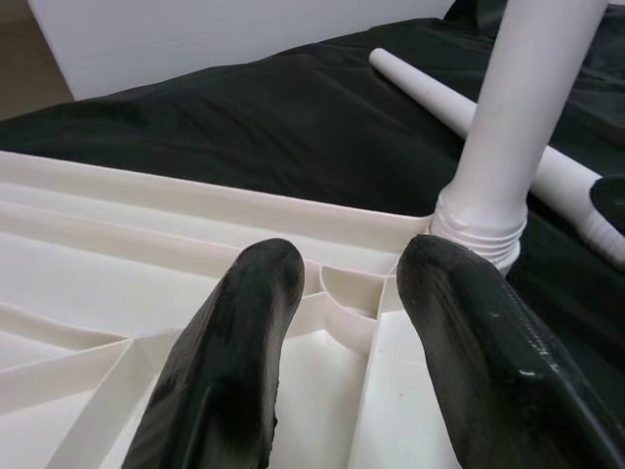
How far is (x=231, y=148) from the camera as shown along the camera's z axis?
0.379m

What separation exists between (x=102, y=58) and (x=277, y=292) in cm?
46.2

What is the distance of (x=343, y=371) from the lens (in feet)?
0.582

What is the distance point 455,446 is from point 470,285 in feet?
0.094

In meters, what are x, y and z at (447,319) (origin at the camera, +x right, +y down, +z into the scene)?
(0.024, 0.016, 0.072)

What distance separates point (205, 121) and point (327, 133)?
131 millimetres

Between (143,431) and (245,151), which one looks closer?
(143,431)

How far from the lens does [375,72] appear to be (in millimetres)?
489

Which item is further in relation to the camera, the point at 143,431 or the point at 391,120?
the point at 391,120

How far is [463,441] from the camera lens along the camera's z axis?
0.067m

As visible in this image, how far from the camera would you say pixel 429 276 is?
80 millimetres

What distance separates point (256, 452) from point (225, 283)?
0.096 ft

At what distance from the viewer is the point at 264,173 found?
34.7 centimetres

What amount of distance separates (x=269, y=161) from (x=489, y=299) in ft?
1.029

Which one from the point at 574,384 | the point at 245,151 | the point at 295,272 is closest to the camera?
the point at 574,384

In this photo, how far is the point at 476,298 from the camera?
0.067 metres

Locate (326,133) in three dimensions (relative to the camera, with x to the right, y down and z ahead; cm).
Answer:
(1.1, -9.8, 39.2)

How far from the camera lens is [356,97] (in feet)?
1.438

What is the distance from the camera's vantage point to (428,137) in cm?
37.5

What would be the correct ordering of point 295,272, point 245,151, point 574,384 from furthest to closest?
point 245,151 → point 295,272 → point 574,384

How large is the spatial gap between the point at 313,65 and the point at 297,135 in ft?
0.516

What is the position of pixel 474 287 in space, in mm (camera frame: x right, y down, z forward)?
(27, 9, 69)
